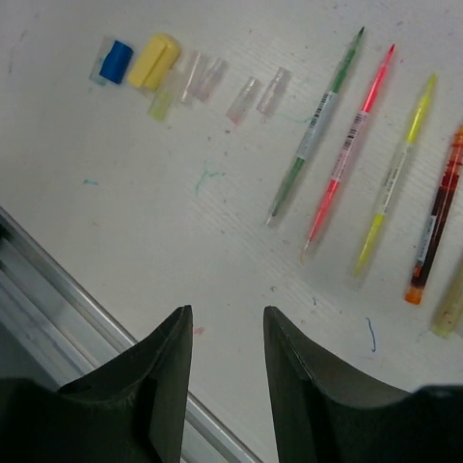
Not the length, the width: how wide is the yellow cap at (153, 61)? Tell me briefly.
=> Close to 0.9 inches.
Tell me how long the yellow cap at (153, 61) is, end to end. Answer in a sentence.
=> I'd put the yellow cap at (153, 61) at 1.8 inches.
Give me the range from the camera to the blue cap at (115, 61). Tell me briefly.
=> 11.9 inches or so.
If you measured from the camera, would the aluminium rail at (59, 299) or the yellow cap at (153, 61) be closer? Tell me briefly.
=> The yellow cap, I think.
